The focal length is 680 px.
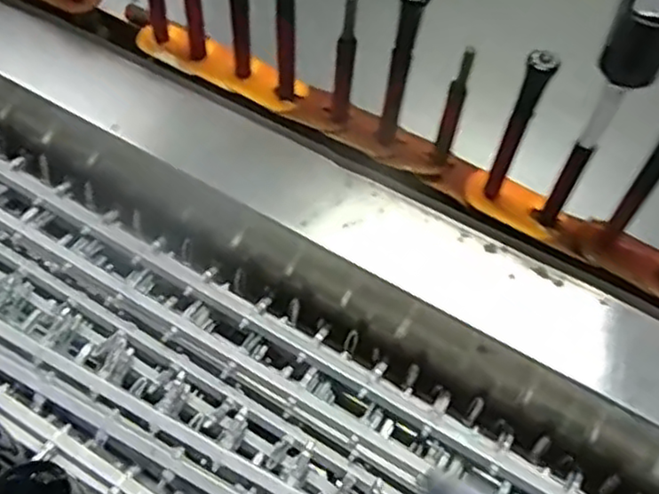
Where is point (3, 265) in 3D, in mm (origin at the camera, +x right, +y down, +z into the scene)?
(-339, 19, 714)

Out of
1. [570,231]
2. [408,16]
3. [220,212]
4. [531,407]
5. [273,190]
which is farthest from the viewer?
[273,190]

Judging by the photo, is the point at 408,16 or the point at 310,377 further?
the point at 310,377

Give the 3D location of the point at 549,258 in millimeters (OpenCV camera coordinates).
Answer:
(184, 9, 570)

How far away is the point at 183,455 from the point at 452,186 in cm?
32.4

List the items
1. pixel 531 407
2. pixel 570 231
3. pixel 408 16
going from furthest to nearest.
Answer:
pixel 531 407 > pixel 570 231 > pixel 408 16

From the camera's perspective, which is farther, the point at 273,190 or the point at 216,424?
the point at 273,190

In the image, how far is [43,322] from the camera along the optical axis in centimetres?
64.7

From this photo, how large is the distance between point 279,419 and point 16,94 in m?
0.493

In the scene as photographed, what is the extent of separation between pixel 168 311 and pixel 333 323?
0.159 meters

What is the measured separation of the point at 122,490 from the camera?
21.94 inches

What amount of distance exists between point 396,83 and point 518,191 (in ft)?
0.465

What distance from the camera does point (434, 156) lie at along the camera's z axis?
0.585 m

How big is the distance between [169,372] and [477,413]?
0.939 feet

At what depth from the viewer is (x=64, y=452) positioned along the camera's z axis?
0.568 metres

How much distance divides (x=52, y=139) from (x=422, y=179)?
1.407ft

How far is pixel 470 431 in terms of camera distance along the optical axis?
61.7 centimetres

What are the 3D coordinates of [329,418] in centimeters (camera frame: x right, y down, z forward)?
(0.0, 15.2, 60.5)

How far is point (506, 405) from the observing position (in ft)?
2.080

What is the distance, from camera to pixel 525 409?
629mm

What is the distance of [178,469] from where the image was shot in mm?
573

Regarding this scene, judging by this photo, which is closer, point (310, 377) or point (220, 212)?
point (310, 377)

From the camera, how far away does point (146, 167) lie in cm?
74.8
